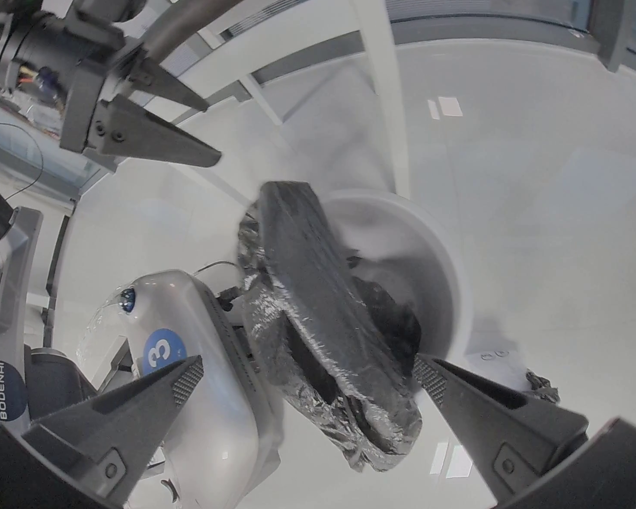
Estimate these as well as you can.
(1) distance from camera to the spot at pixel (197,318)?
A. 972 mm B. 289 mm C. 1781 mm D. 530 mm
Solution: B. 289 mm
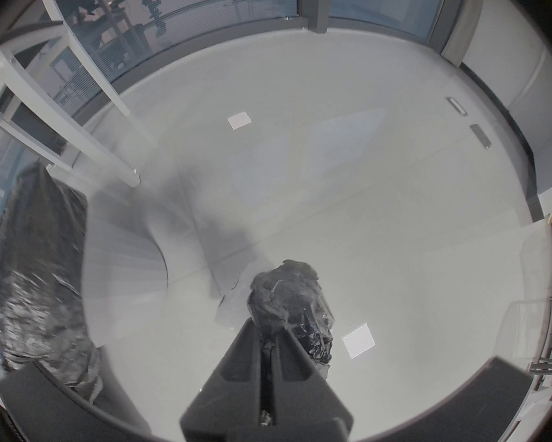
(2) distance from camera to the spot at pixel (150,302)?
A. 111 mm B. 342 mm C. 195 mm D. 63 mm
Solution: C. 195 mm
